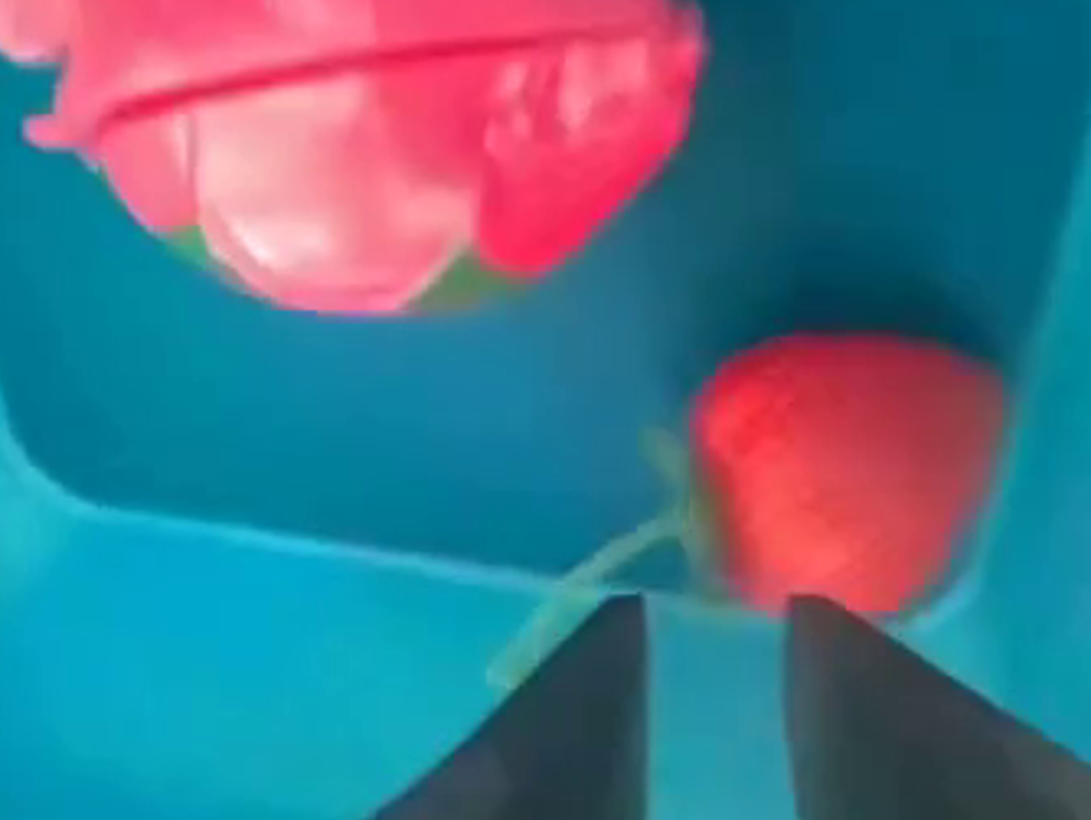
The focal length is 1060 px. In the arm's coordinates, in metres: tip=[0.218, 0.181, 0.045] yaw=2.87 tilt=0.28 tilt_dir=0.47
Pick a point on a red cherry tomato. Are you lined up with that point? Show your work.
Red cherry tomato: at (850, 468)
Going straight down, the gripper lands at: (762, 459)
Offset right in the picture ≈ 0.011 m
Offset up in the picture ≈ 0.000 m
Picture right, in the arm's axes = (cos(yaw), sin(yaw)) = (cos(2.87), sin(2.87)) = (-0.963, 0.268)
Picture up, in the arm's axes = (-sin(yaw), cos(yaw)) = (-0.268, -0.963)
Move = offset right · picture right + offset up · picture up = 0.011 · (-0.963, 0.268) + 0.000 · (-0.268, -0.963) = (-0.011, 0.003) m
Goal = tip + move = (0.218, 0.181) + (-0.011, 0.003) = (0.207, 0.184) m
Length of the move = √((-0.011)² + 0.003²) = 0.011 m
Lined up (within 0.02 m)? 0.011 < 0.02, so yes
